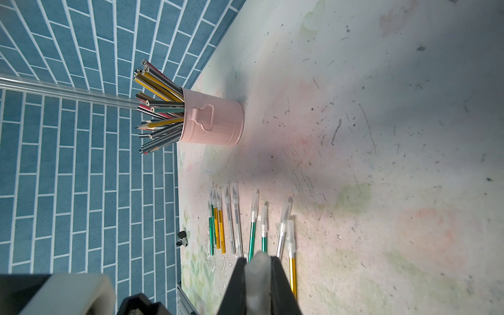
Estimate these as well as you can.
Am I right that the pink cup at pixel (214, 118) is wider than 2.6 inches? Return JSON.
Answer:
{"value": true}
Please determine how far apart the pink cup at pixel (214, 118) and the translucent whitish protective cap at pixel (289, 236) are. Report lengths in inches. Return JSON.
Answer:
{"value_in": 8.6}
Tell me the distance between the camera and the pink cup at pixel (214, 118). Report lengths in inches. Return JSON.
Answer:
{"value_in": 12.4}
